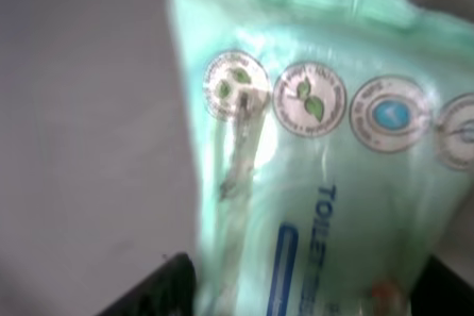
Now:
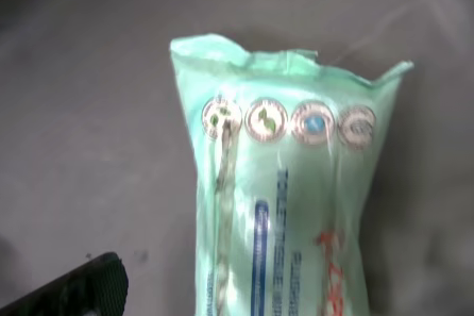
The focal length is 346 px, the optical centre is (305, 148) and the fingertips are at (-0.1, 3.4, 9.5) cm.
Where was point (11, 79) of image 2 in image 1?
out of view
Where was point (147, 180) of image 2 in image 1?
[132, 154]
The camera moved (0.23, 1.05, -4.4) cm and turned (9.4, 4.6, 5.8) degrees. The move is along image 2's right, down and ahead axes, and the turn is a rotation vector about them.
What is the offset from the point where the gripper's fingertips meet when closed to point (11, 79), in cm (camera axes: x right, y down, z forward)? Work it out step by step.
Match in image 1: out of view, so can't triangulate
Depth by eye ≈ 13.4 cm
Right of the camera ≈ -11.6 cm
Down from the camera ≈ -2.7 cm
Offset = (right, down, depth) − fingertips = (-11.6, -2.7, 13.4) − (-0.1, 3.4, 9.5) = (-11.5, -6.1, 3.9) cm
If I closed now, would that point be between the fingertips? no
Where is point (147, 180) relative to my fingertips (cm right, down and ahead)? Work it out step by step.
Match in image 1: (132, 154)
Lens distortion: small
Corrected for the turn = (132, 154) rotated by (-9.4, -4.6, -5.8) degrees = (96, 233)
Disparity in y = 233 − 180 = 53 px
Pixels from centre = 233 − 148 = 85 px
Depth = (focal length × move down − pixels from centre × move ahead) / disparity = (346 × 1.05 − 85 × (-4.4)) / 53 = (363.3 − (-374)) / 53 = 737.3 / 53 = 13.9 cm
Right of the camera = (x − centre x) × depth / focal length = (147 − 305) × 13.9 / 346 = -6.3 cm
Down from the camera = (y − centre y) × depth / focal length = (180 − 148) × 13.9 / 346 = 1.3 cm
Offset = (right, down, depth) − fingertips = (-6.3, 1.3, 13.9) − (-0.1, 3.4, 9.5) = (-6.2, -2.1, 4.4) cm
If I closed now, would that point be between the fingertips? no
